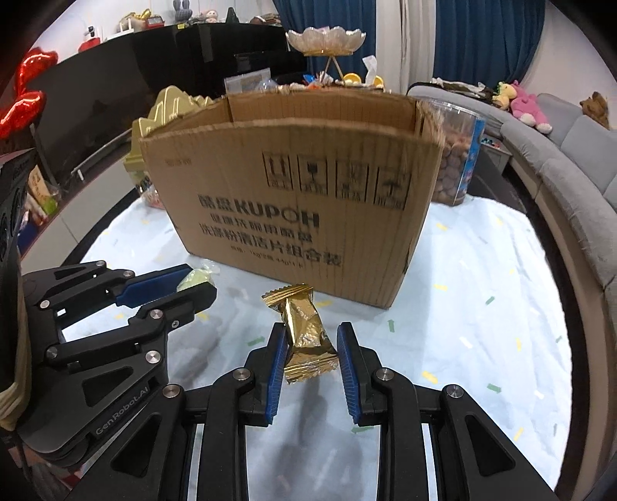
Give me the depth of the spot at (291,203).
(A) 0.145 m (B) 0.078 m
(A)
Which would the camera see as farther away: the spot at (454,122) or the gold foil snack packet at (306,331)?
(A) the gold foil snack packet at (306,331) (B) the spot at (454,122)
(B)
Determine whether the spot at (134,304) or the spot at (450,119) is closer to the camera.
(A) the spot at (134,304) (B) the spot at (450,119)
(A)
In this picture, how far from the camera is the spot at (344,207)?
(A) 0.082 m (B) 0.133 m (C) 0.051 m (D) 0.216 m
(B)
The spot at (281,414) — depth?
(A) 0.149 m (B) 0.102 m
(A)
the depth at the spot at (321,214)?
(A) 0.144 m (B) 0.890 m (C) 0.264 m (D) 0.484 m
(A)
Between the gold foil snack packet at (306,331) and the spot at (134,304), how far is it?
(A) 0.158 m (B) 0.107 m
(B)
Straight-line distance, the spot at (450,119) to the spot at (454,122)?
0.006 m
